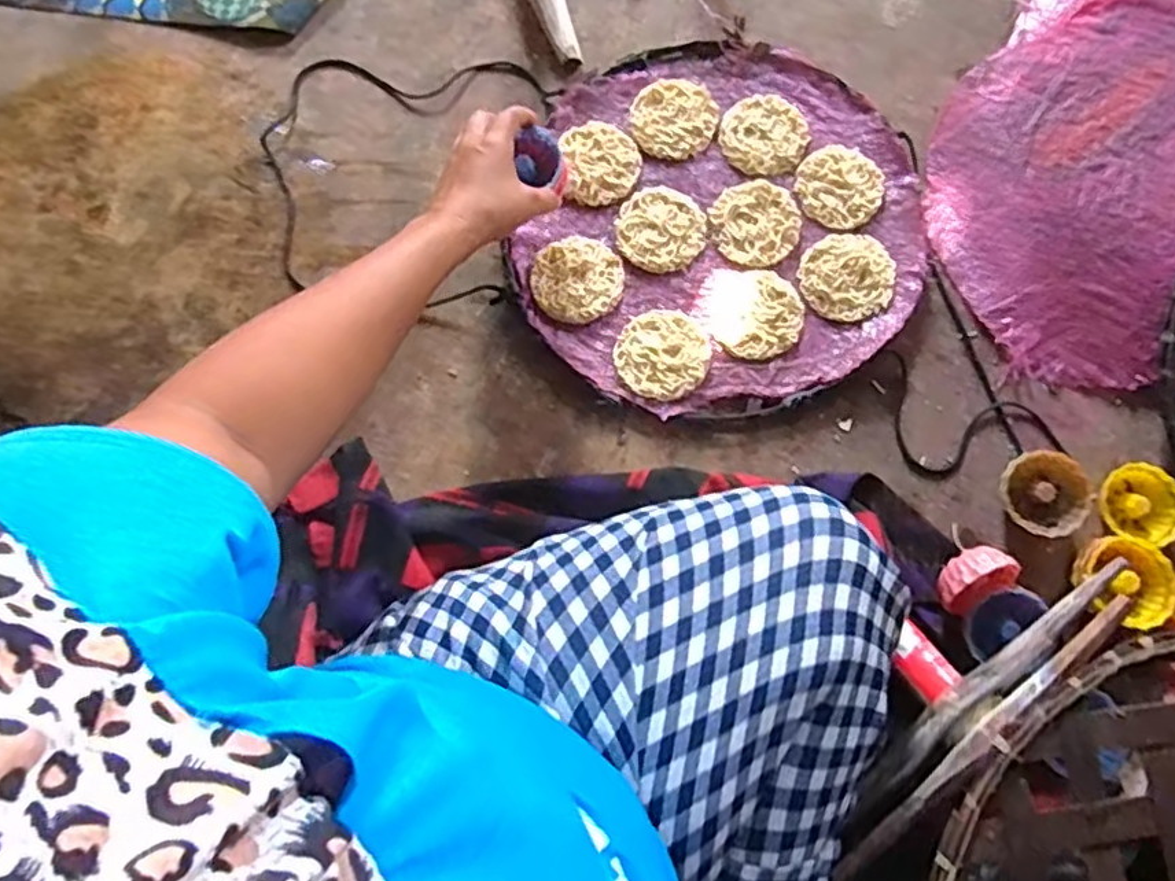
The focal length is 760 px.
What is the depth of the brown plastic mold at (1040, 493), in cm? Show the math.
Opposite edges: (1000, 493), (1092, 493)
Real size ≈ 7.3 cm
Size in pixels = 1092 - 1000 = 92 px
Distance = focal length · real size / size in pixels = 760 · 7.3 / 92 = 60.3 cm
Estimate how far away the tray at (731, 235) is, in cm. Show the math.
Opposite edges: (505, 245), (928, 245)
Real size ≈ 36.9 cm
Size in pixels = 928 - 505 = 423 px
Distance = focal length · real size / size in pixels = 760 · 36.9 / 423 = 66.3 cm
